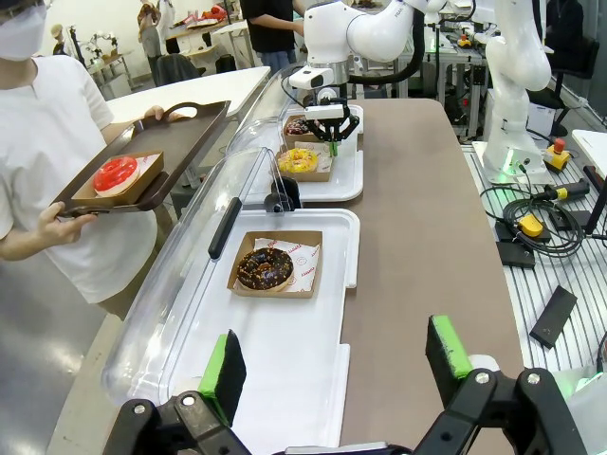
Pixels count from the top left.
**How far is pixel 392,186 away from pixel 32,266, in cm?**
276.4

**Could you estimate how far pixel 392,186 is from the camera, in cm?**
71.0

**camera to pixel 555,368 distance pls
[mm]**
487

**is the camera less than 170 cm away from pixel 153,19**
No

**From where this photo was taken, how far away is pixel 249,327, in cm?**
50.5

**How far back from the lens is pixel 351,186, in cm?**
71.2

